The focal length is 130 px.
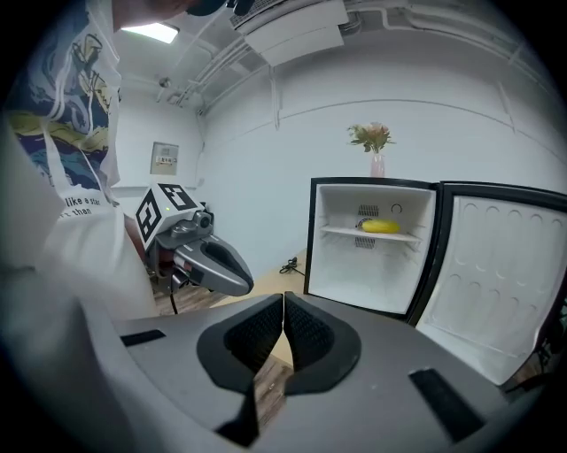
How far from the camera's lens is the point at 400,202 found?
45.5 cm

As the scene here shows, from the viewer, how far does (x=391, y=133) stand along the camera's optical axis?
0.786 metres

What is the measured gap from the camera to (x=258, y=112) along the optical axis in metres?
1.445

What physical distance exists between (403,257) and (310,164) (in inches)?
41.70

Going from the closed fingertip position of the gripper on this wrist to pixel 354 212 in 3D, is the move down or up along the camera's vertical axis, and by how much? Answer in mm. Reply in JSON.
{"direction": "up", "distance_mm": 111}

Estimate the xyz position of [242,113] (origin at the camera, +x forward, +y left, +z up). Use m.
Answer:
(1.594, 0.619, 1.659)

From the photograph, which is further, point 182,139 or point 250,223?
point 182,139

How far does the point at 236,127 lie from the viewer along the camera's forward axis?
1.670 metres

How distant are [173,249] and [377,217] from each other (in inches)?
26.24

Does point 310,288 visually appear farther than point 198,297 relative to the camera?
No

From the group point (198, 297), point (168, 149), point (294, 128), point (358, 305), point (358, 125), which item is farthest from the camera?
point (168, 149)

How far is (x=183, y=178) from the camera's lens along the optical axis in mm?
2061

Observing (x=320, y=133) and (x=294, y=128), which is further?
(x=294, y=128)

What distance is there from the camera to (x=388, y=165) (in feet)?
2.777

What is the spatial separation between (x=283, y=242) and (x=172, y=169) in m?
2.355

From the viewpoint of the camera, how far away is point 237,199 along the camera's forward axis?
1.752m

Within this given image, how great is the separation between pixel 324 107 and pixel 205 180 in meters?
2.230

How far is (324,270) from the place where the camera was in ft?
2.012

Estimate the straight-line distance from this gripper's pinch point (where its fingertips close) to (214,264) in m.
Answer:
0.091

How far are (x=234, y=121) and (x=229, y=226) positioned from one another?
5.392ft

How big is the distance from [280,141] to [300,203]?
0.749 m

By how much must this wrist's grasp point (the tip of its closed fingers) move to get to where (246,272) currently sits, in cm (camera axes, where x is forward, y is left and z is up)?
(7.2, 4.6, -1.4)

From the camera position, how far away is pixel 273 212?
1.461 m

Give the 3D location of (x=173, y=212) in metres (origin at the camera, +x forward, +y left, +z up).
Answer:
(0.132, 0.131, 0.015)

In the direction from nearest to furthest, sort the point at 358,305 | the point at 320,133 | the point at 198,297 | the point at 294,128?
the point at 358,305
the point at 320,133
the point at 294,128
the point at 198,297

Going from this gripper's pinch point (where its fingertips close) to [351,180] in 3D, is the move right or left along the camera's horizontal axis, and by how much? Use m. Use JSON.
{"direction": "right", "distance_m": 0.212}

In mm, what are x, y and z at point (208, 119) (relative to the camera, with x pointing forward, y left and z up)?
(2068, 1521, 2134)
